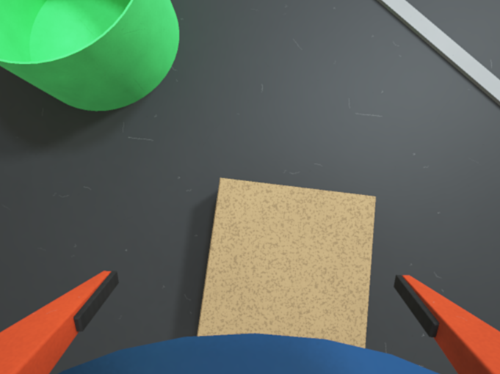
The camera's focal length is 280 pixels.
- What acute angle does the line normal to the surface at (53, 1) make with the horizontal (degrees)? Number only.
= 90
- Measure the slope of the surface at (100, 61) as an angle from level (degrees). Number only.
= 90
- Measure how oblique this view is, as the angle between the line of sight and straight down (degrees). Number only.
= 8
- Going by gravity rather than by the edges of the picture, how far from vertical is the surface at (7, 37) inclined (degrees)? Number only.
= 1
